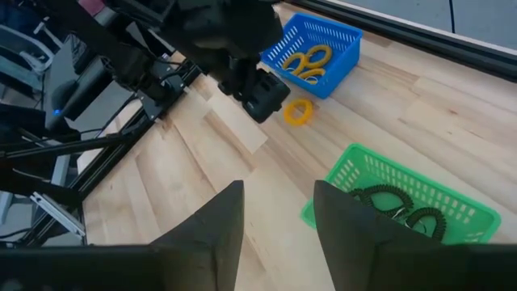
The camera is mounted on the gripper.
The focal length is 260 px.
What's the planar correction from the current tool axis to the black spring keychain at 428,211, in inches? Move the gripper 7.2 in to the right and 4.5 in down.
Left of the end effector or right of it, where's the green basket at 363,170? Easy: right.
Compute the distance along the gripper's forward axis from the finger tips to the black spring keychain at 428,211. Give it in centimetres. About 15.1 cm.
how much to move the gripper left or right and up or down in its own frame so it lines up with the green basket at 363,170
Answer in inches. The in-plane displacement from the gripper axis to the green basket at 363,170 amounts to 5.1 in to the right and 3.7 in down.
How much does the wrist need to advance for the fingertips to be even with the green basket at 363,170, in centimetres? 21.5 cm or so.
